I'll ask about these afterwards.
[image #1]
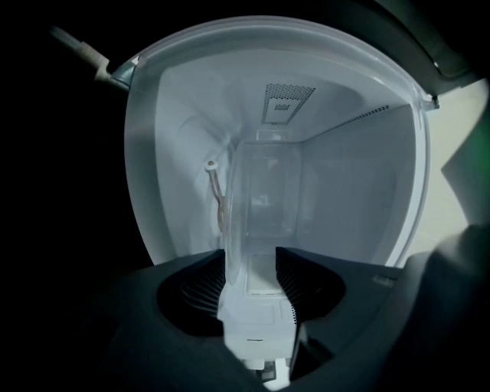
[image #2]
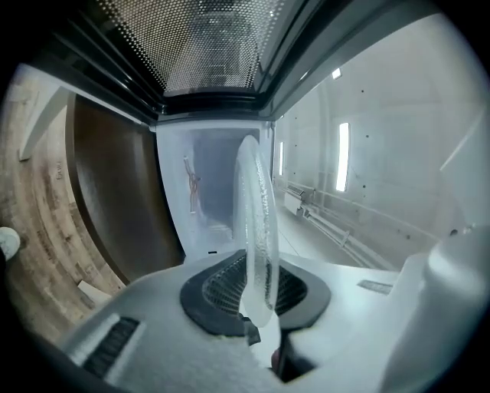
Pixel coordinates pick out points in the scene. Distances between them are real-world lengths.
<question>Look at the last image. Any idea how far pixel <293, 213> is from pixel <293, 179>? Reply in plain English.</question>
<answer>Roughly 144.5 cm in a straight line.</answer>
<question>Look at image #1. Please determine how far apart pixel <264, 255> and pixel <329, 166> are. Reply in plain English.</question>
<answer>About 23.7 cm.</answer>
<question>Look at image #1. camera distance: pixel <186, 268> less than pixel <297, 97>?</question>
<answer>Yep</answer>
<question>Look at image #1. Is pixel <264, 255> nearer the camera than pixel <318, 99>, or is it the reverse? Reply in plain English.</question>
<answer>Pixel <318, 99>, it seems.</answer>
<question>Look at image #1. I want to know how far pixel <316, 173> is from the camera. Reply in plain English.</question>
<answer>I'd estimate 23.4 cm.</answer>
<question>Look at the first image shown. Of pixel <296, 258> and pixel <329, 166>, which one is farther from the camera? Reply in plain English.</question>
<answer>That would be pixel <329, 166>.</answer>
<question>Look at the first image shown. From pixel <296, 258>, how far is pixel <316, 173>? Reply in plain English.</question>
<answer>Looks like 22.5 cm.</answer>
